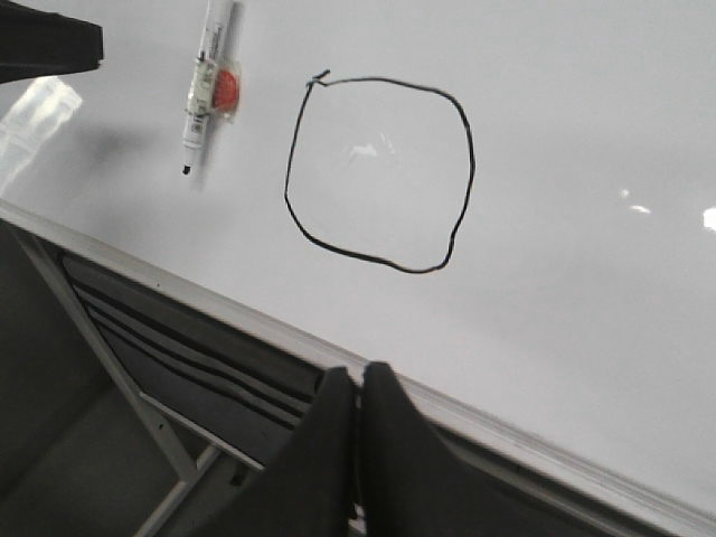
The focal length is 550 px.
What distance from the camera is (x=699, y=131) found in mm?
270

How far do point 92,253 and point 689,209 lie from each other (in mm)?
472

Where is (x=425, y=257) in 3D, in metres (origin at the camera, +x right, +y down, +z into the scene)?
(0.040, 0.001, 0.350)

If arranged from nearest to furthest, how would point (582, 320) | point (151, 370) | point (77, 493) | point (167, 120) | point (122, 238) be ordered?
point (582, 320), point (167, 120), point (122, 238), point (151, 370), point (77, 493)

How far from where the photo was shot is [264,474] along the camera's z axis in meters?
0.075

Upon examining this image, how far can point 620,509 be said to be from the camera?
0.992ft

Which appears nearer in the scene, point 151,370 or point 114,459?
point 151,370

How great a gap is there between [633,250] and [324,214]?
7.67 inches

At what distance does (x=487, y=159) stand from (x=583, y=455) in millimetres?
179

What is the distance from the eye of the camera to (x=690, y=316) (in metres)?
0.281

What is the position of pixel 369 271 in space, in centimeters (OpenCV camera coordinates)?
(0.5, 1.0, 37.1)

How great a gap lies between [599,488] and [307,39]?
331 millimetres

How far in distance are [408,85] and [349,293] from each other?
5.63 inches

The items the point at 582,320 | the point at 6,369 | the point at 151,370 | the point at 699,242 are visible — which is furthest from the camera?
the point at 6,369

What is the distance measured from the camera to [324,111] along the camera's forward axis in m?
0.375

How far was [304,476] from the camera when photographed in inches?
2.91

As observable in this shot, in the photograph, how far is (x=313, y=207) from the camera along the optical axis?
0.387 meters

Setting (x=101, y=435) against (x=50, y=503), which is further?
(x=101, y=435)

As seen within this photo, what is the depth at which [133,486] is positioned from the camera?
1250 mm

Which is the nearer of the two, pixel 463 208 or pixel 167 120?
pixel 463 208

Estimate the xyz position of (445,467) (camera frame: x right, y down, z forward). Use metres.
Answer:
(0.012, 0.029, 0.076)

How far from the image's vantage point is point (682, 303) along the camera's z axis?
28.3 cm

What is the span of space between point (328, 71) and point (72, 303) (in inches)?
22.13
